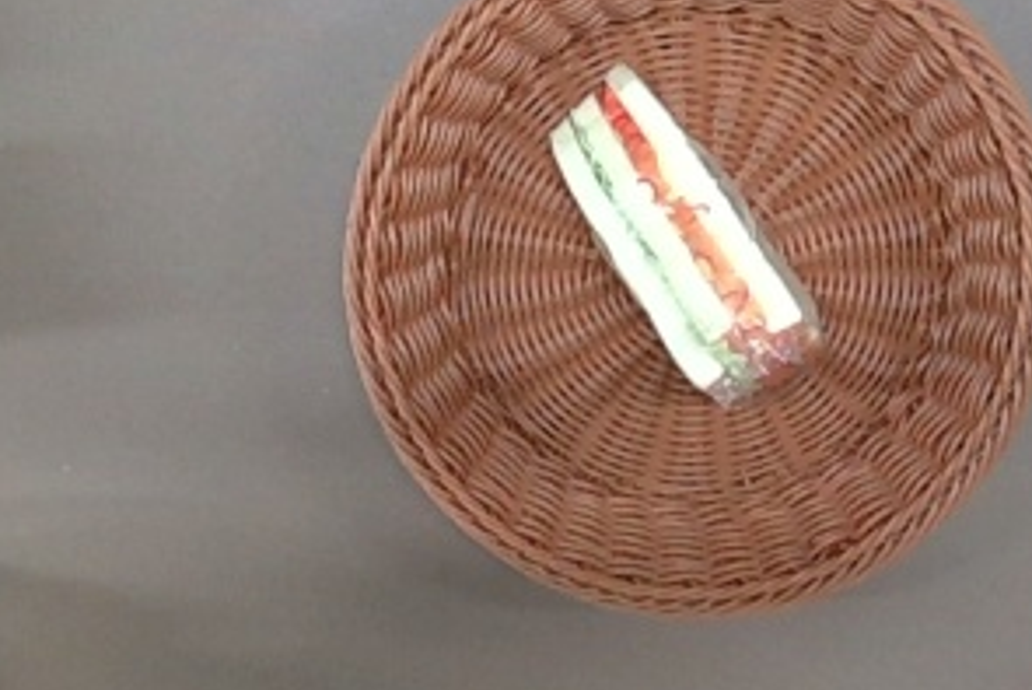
1. Along the viewing direction, how far away is the basket (inches)?
Around 24.2 inches.
2. Edge to edge, how wide is the sandwich (inches)?
Around 2.1 inches.
3. Please determine how far apart the basket at (481, 362) and the sandwich at (683, 232) are. Use inches.
Around 5.6 inches.
4. What's the distance from my viewpoint to the sandwich (inches)?
Around 20.1 inches.
